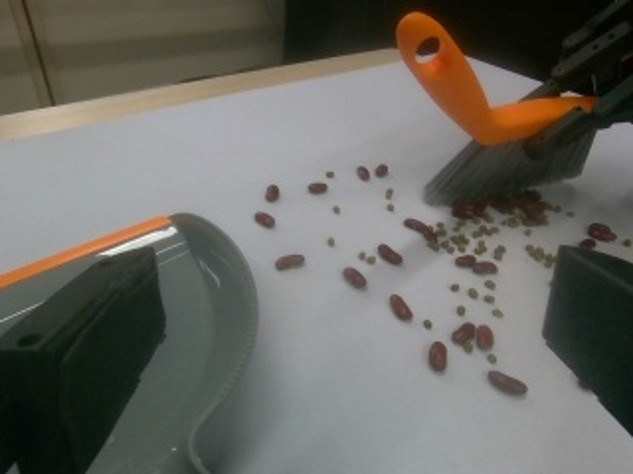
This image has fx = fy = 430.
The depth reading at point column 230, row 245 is 214 millimetres.
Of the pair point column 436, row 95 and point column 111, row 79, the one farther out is point column 111, row 79.
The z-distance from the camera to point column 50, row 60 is 1221 millimetres.
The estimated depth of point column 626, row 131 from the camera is 477 millimetres.
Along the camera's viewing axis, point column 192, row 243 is 240 millimetres out.
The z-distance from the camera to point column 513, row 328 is 229 millimetres.
